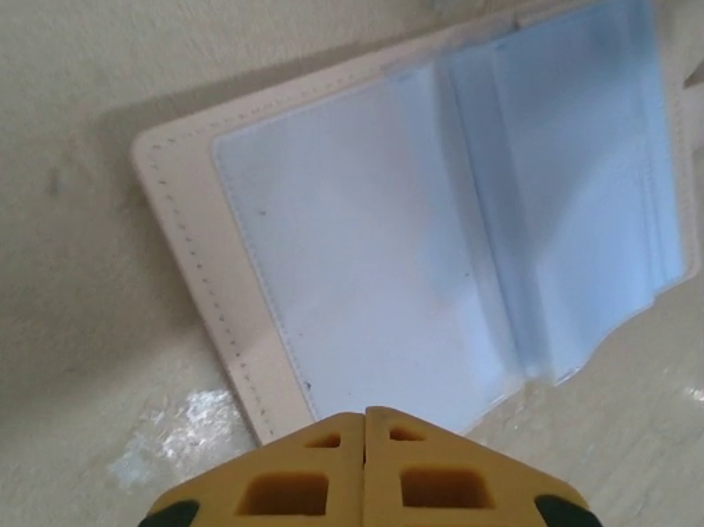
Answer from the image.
Prompt: Check whether the distance from the camera to pixel column 308, row 106 exceeds 6.3 cm. True or false?
Response: true

Prompt: Guess how far the card holder near column 447, row 225 is from the lens. Tell me briefly.
Response: 14.4 cm.

Prompt: Depth to pixel column 24, row 316, please. Answer in a sentence.
Response: It's about 10.3 cm away.

